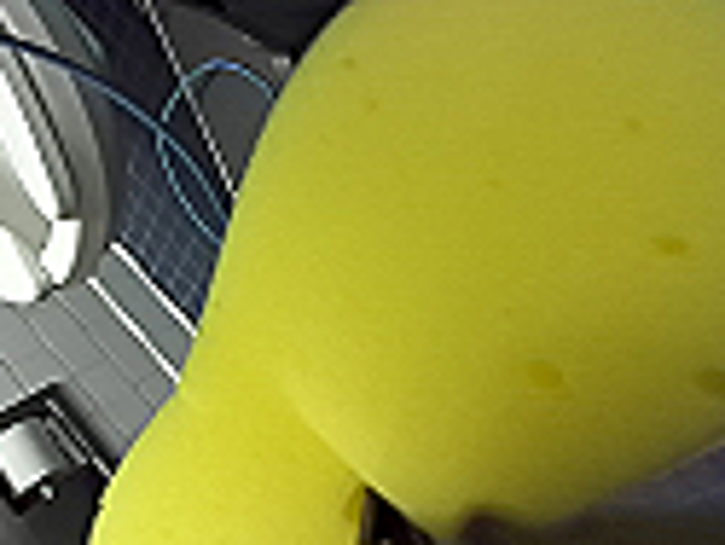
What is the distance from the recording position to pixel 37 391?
2.851ft

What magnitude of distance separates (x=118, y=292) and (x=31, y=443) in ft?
1.13

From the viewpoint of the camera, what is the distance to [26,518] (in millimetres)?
761

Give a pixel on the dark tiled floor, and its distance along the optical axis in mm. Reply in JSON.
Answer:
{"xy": [159, 217], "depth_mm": 951}

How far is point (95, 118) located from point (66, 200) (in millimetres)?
83

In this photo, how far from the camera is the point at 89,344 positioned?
3.160 feet

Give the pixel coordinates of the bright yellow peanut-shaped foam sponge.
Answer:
(501, 263)

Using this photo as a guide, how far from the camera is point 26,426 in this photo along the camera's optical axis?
81.9 cm

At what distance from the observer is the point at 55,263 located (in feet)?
1.75

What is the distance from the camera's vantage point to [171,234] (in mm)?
958

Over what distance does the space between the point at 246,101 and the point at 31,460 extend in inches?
28.50

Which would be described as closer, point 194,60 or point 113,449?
point 194,60

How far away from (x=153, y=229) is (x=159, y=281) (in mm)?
124

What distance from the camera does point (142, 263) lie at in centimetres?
105.5

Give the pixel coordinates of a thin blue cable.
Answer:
(165, 118)

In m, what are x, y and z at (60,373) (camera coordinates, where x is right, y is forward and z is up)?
(-0.569, 0.910, -0.192)

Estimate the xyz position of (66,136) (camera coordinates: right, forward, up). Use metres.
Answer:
(-0.277, 0.455, 0.128)

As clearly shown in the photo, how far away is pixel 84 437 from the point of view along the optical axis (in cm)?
85.6

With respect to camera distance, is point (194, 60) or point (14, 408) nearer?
point (194, 60)
